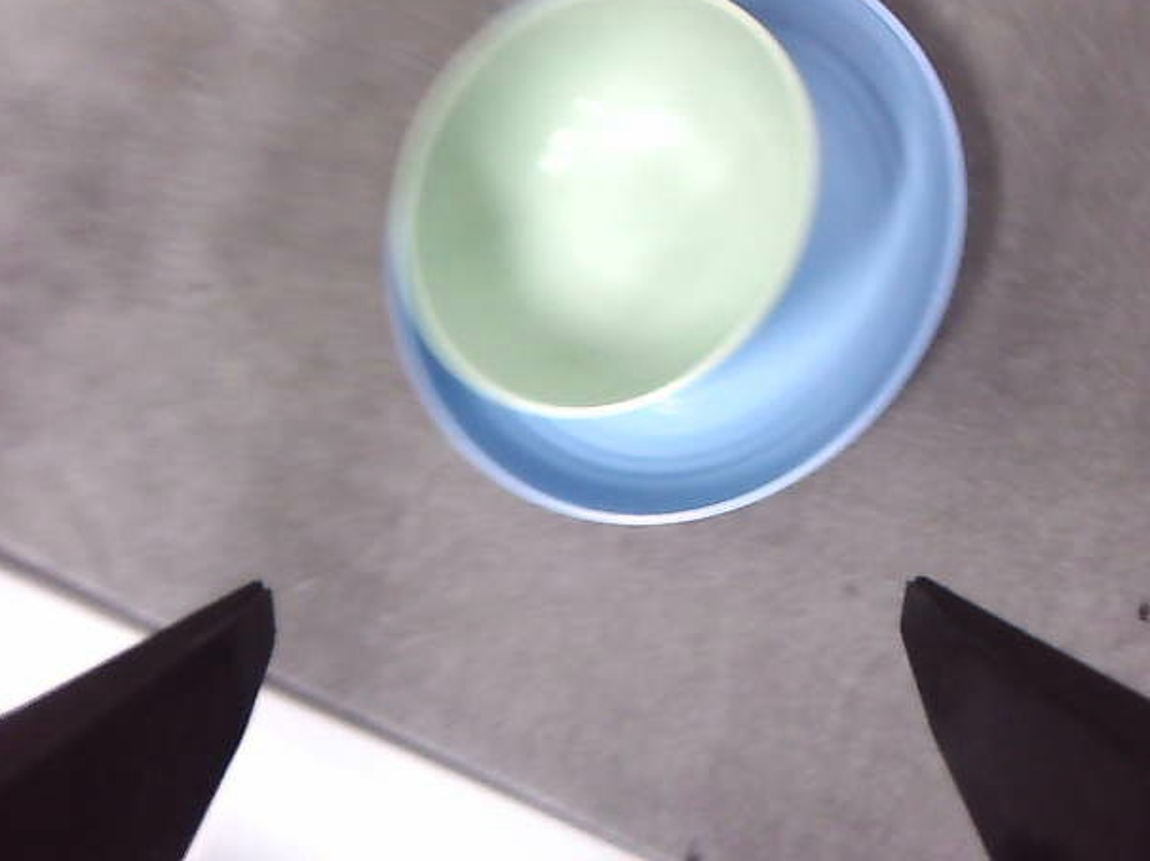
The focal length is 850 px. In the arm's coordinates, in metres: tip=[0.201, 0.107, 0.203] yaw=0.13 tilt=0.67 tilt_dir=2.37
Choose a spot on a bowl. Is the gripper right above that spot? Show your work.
Bowl: pixel (601, 198)
Going straight down, the gripper lands at: (828, 560)
Error right in the picture ≈ -0.076 m
Error up in the picture ≈ 0.133 m
Picture right, in the arm's axes = (cos(yaw), sin(yaw)) = (cos(0.13), sin(0.13)) = (0.992, 0.130)
Picture up, in the arm's axes = (-sin(yaw), cos(yaw)) = (-0.130, 0.992)
Move = error right × picture right + error up × picture up = -0.076 × (0.992, 0.130) + 0.133 × (-0.130, 0.992) = (-0.093, 0.122) m
New position = tip + move = (0.201, 0.107) + (-0.093, 0.122) = (0.108, 0.229) m
Distance to move = √((-0.093)² + 0.122²) = 0.153 m
Lined up (within 0.02 m)? 0.153 ≥ 0.02, so no
